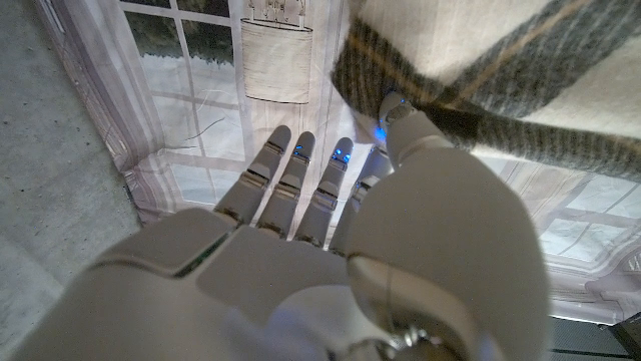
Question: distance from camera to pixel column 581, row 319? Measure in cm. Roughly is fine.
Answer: approximately 74 cm

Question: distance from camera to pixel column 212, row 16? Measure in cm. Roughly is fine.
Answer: approximately 34 cm

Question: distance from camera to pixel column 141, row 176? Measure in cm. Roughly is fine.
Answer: approximately 53 cm

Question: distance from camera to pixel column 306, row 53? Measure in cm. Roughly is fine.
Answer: approximately 36 cm

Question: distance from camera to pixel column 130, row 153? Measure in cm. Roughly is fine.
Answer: approximately 50 cm

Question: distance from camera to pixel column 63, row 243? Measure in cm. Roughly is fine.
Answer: approximately 46 cm

